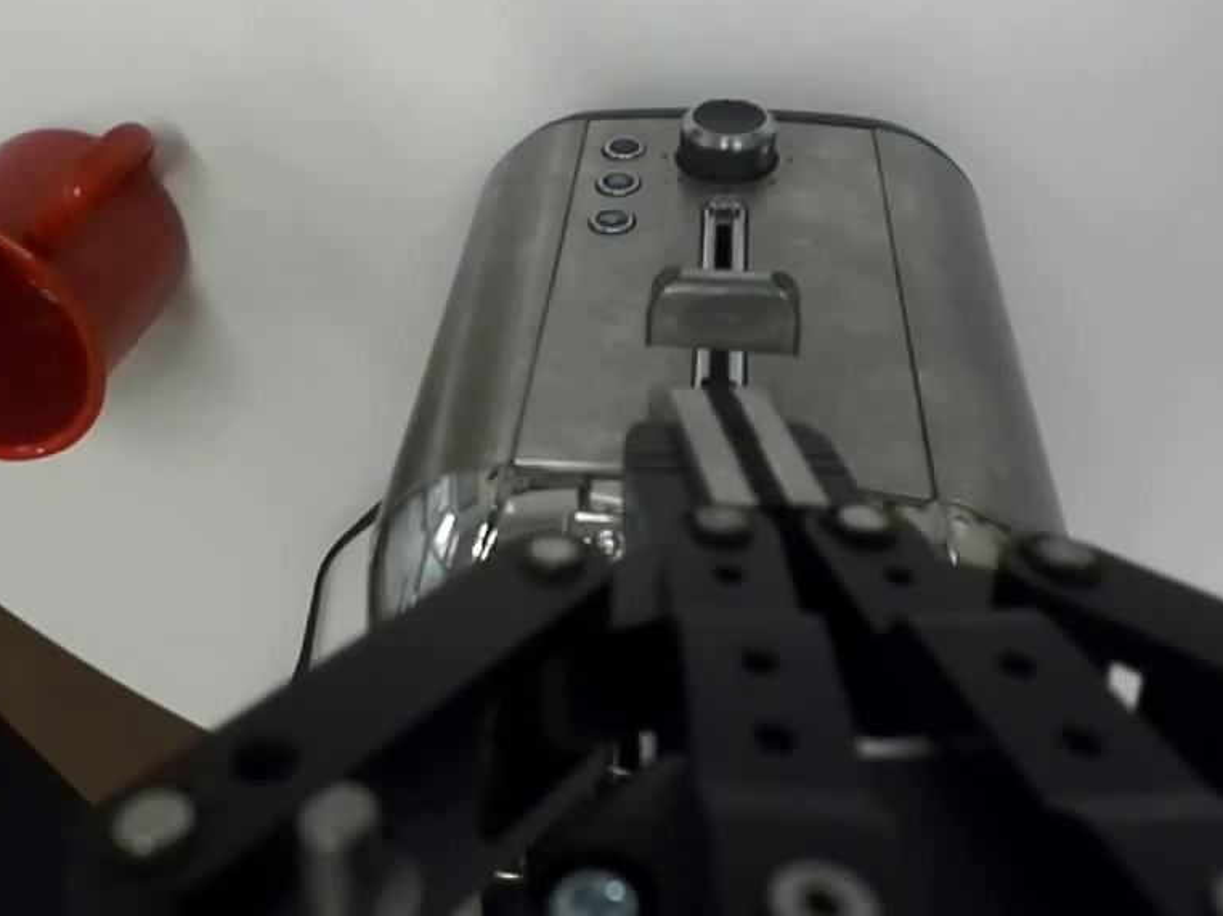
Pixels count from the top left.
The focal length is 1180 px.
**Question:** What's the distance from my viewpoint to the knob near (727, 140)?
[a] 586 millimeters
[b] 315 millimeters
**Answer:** b

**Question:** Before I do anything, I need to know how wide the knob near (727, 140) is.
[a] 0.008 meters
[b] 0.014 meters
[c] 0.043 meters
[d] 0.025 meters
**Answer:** d

